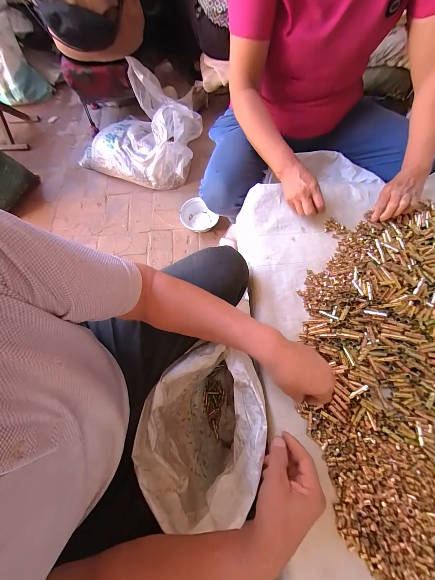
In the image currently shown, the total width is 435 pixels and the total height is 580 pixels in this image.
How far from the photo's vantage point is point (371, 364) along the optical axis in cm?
44.0

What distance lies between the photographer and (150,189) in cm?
108.8

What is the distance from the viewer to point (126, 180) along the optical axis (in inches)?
42.94

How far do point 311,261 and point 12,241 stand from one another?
1.708ft

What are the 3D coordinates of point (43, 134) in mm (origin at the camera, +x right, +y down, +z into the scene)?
(-968, -864, 1256)

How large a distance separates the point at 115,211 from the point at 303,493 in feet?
3.784

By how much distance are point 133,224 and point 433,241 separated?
103.1cm

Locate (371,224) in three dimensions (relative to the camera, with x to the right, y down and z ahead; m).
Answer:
(0.388, -0.164, 0.569)

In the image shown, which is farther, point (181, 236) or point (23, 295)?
point (181, 236)

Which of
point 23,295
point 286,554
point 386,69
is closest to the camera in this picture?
point 23,295

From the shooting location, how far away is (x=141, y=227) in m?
1.030

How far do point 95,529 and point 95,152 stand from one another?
1.276 meters

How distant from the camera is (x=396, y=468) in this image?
0.382m

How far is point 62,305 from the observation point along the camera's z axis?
0.240 metres

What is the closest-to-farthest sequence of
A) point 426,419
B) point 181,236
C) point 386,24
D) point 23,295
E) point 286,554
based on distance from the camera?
point 23,295 → point 286,554 → point 426,419 → point 386,24 → point 181,236

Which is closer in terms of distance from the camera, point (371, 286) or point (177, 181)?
point (371, 286)

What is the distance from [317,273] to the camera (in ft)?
1.703

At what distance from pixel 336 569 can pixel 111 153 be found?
1.411 metres

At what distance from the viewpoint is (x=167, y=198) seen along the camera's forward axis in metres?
1.083

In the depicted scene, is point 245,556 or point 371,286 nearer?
point 245,556

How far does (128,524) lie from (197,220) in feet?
3.247

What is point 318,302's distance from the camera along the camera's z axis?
1.597 feet

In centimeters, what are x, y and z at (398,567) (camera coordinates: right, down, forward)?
(27.5, 42.1, 34.3)
